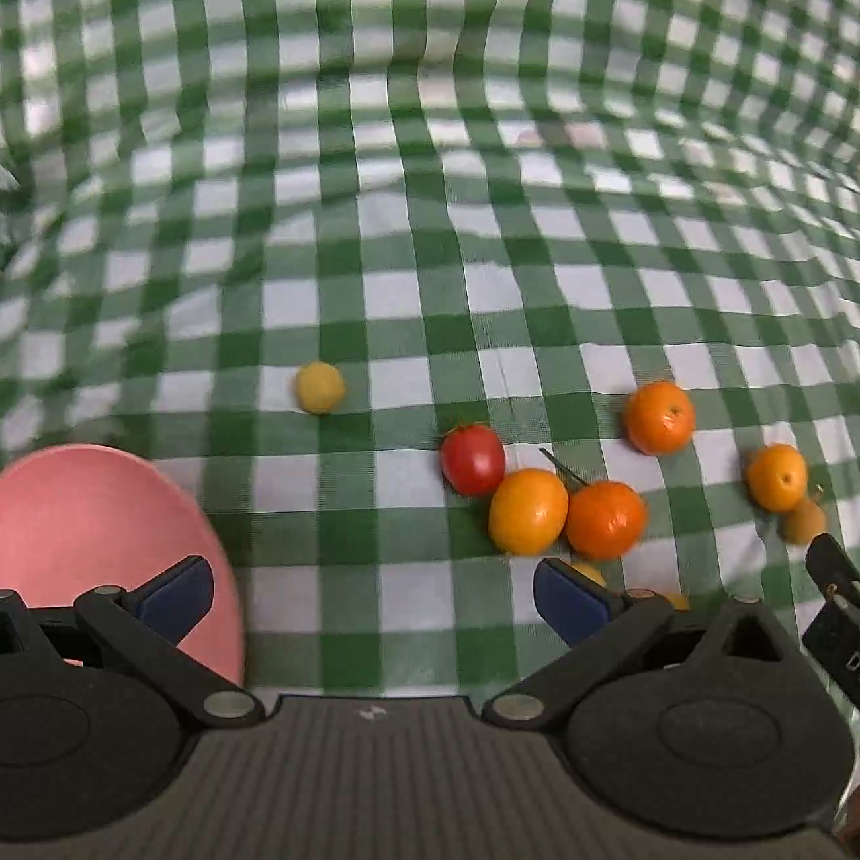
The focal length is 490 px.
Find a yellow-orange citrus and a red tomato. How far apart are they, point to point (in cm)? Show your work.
Yellow-orange citrus: at (528, 511), depth ≈ 20.8 cm
Red tomato: at (473, 459), depth ≈ 22.7 cm
Gap in the image plane ≈ 3.2 cm
Depth gap = 22.7 - 20.8 = 1.9 cm
Straight-line distance = √(gap in the image plane² + depth gap²) = √(3.2² + 1.9²) = 3.7 cm
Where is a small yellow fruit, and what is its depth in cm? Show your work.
Location: (319, 387)
Edge pixels: (311, 363), (328, 413)
Size in pixels = √((328 - 311)² + (413 - 363)²) = 53 px
True size ≈ 2.9 cm
Depth = focal length · true size / size in pixels = 490 · 2.9 / 53 = 26.8 cm
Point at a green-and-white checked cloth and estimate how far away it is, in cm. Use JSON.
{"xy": [389, 264], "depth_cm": 29.6}
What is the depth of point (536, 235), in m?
0.30
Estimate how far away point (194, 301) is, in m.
0.29
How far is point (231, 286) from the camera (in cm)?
29.7
